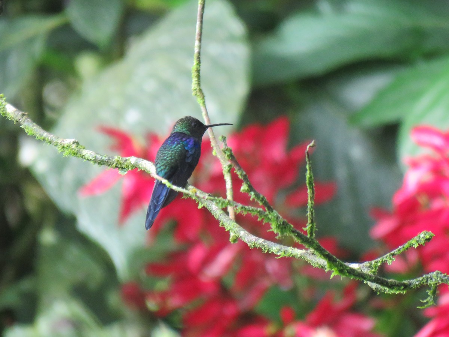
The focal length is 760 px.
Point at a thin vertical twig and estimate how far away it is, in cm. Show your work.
Position in the image: (310, 194)
Endpoints: (309, 143), (311, 238)
Size in pixels = sqrt((311 - 309)^2 + (238 - 143)^2) = 95 px
Real size: about 6.0 cm
Distance from the camera = focal length * real size / size in pixels = 760 * 6.0 / 95 = 48.0 cm
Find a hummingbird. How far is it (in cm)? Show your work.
Position in the image: (176, 161)
Endpoints: (145, 227), (196, 118)
Size in pixels = sqrt((196 - 145)^2 + (227 - 118)^2) = 120 px
Real size: about 8.5 cm
Distance from the camera = focal length * real size / size in pixels = 760 * 8.5 / 120 = 53.8 cm
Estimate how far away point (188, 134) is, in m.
0.545
